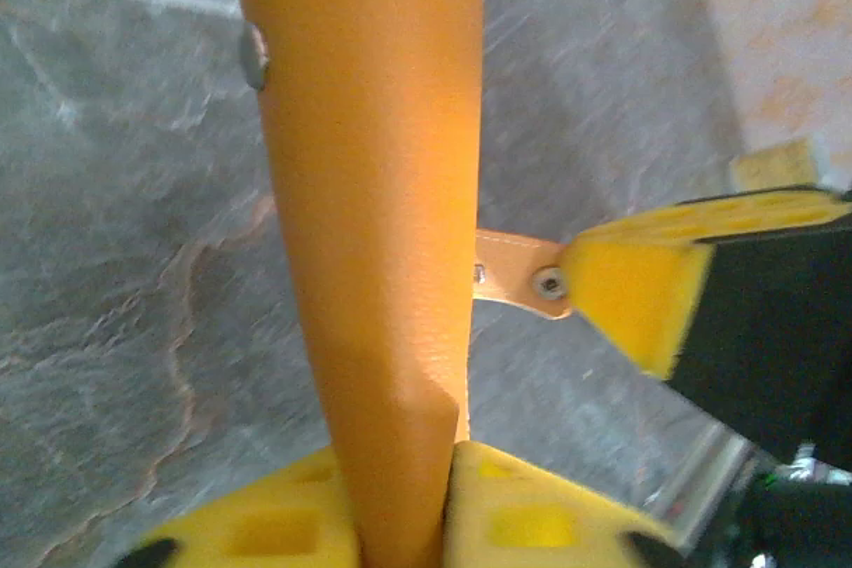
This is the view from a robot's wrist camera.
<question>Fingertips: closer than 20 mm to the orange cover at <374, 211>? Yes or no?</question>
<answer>no</answer>
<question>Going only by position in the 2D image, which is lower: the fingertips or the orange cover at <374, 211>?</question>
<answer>the fingertips</answer>
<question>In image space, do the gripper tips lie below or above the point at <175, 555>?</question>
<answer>above</answer>
